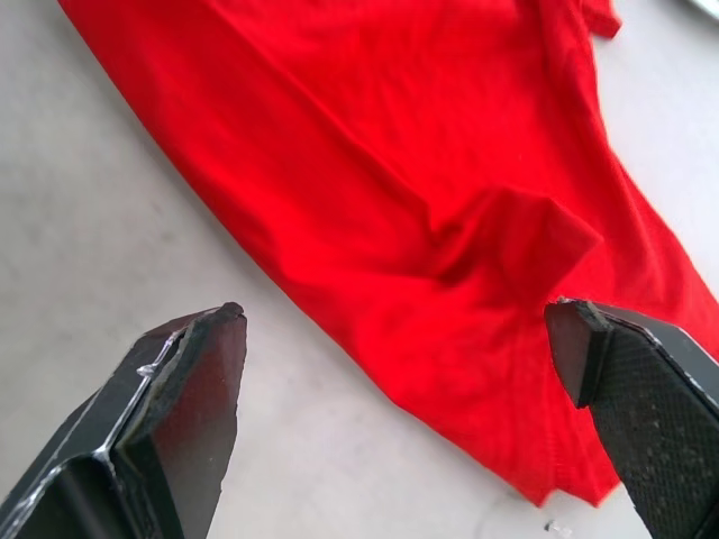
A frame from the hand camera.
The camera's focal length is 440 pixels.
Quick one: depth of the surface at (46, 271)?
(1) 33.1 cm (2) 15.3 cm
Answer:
2
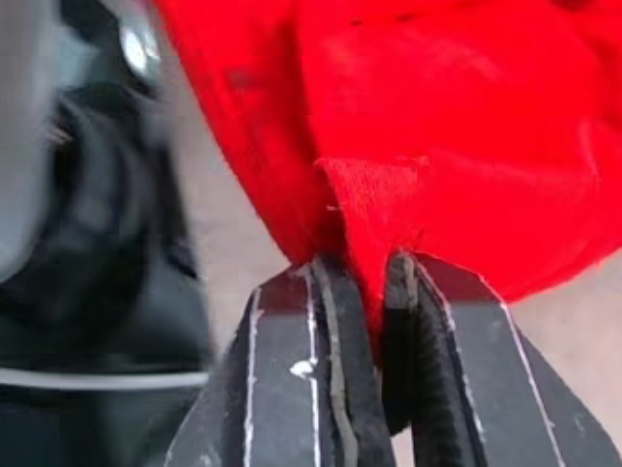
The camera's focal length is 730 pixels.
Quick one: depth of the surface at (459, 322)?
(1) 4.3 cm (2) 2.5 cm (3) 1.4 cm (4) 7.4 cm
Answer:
4
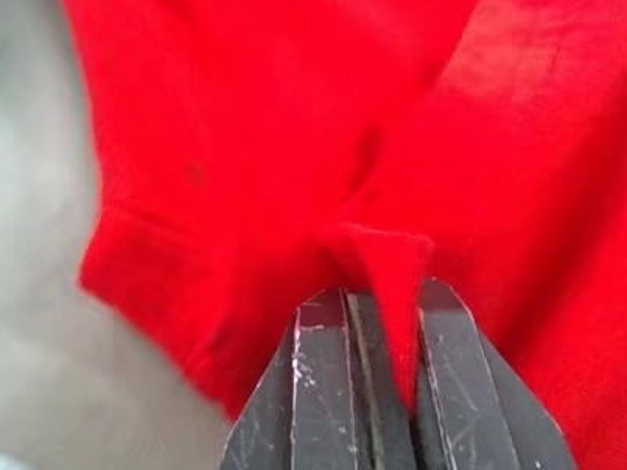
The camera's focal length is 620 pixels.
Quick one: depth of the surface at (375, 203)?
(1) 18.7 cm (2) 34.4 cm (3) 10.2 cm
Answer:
3
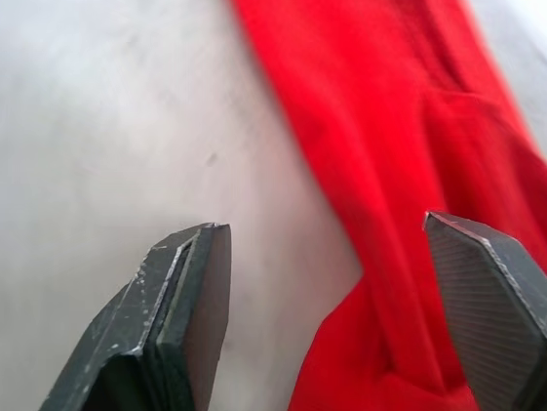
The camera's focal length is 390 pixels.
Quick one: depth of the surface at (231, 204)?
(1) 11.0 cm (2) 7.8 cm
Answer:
1
